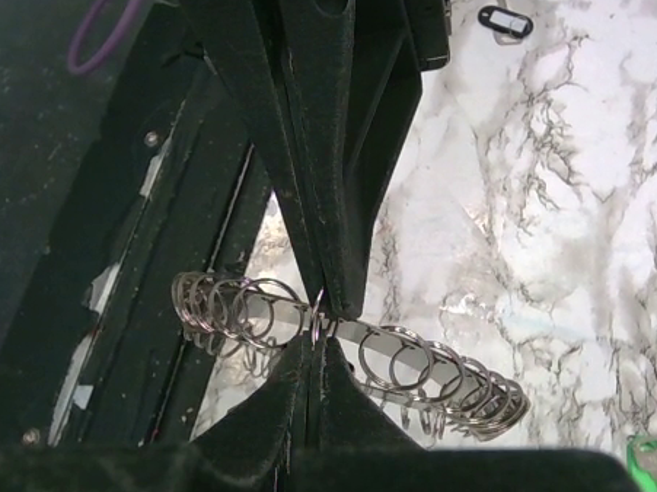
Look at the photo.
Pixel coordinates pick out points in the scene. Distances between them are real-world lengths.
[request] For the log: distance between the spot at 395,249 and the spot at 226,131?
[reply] 17.0 cm
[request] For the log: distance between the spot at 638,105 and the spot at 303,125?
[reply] 43.1 cm
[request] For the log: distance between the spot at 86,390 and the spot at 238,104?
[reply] 33.0 cm
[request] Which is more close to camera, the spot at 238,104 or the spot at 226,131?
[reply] the spot at 238,104
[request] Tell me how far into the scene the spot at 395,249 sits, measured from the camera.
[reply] 42.9 cm
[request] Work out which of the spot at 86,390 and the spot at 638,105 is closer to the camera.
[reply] the spot at 86,390
